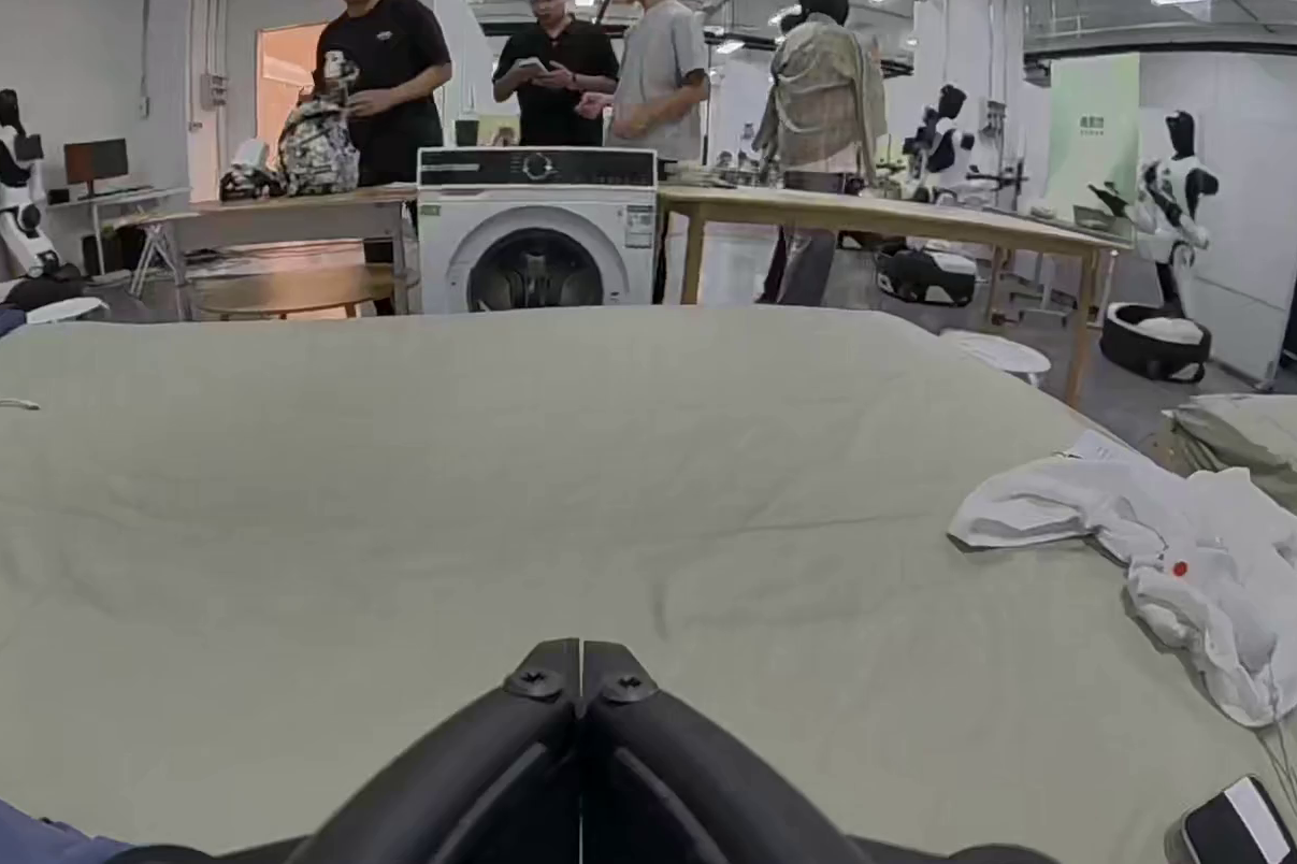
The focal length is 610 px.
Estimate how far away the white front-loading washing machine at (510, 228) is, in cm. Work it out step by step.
Actual size ≈ 58.4 cm
Edge pixels: (418, 230), (655, 227)
Size in pixels = sqrt((655 - 418)^2 + (230 - 227)^2) = 237 px
Depth = focal length * actual size / size in pixels = 610 * 58.4 / 237 = 150.3 cm
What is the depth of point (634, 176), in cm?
142.8
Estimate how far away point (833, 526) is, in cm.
41.9
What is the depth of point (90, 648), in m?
0.267
